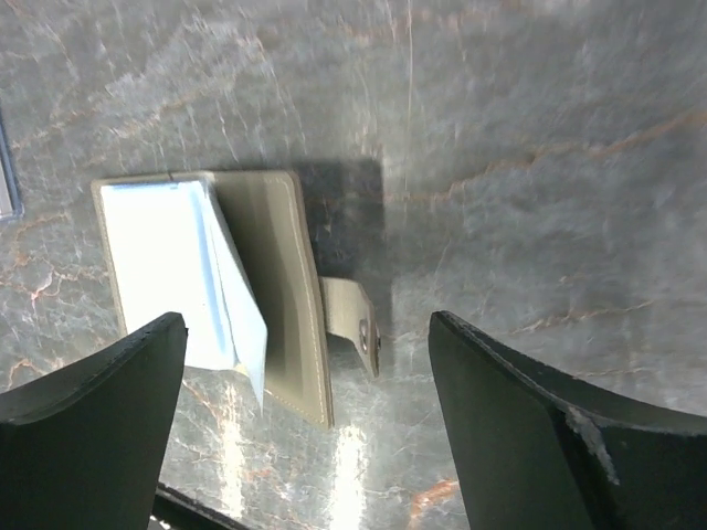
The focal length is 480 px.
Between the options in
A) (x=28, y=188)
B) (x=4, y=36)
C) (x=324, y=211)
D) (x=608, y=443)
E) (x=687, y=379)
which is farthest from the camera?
(x=28, y=188)

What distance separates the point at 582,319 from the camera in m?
0.175

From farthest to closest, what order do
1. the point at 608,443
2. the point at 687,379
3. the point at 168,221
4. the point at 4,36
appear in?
the point at 4,36 > the point at 168,221 > the point at 687,379 > the point at 608,443

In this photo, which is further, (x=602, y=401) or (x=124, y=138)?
(x=124, y=138)

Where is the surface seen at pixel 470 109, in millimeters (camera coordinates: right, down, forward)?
(40, -54, 170)

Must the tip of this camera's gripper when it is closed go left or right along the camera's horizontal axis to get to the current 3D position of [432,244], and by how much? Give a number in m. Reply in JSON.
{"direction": "right", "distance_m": 0.045}

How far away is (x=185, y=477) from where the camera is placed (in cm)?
29.4

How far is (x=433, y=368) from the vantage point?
147 mm

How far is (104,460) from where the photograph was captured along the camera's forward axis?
0.086 m

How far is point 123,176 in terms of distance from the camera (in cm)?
24.4

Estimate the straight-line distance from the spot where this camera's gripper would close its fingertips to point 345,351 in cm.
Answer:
7.3

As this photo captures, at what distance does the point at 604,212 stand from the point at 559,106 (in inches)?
1.48

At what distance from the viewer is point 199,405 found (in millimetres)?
269

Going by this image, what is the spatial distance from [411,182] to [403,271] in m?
0.036

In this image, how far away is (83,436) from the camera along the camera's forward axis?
78 millimetres

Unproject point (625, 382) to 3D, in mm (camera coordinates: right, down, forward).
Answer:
(95, 41, 175)

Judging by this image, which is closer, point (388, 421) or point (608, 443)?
point (608, 443)

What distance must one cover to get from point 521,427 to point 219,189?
0.506 ft

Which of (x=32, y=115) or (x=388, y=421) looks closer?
(x=388, y=421)

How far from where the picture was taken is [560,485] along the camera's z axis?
2.95 inches

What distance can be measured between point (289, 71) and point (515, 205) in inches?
4.03

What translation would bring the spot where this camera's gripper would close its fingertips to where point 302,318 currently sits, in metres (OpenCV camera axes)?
(-0.005, 0.003, 0.032)

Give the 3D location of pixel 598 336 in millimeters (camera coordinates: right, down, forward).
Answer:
(85, 25, 174)

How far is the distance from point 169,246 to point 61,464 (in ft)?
0.552

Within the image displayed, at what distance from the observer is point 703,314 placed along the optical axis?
160 mm

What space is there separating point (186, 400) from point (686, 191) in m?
0.254

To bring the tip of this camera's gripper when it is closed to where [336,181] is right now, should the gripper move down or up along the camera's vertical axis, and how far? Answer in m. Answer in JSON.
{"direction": "up", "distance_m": 0.052}
